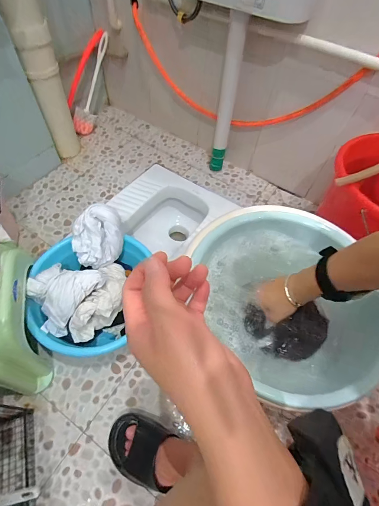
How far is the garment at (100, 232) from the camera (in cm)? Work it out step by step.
Opposite edges: (96, 203), (96, 269)
Physical size parallel to the image plane ≈ 16.8 cm
Size in pixels = 269 - 203 = 66 px
Focal length ≈ 280 px
Distance from the camera = focal length × physical size / size in pixels = 280 × 16.8 / 66 = 71.3 cm
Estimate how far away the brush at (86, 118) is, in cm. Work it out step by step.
Opposite edges: (99, 29), (83, 136)
Physical size parallel to the image plane ≈ 42.3 cm
Size in pixels = √((99 - 83)² + (136 - 29)²) = 108 px
Distance from the camera = focal length × physical size / size in pixels = 280 × 42.3 / 108 = 109.7 cm
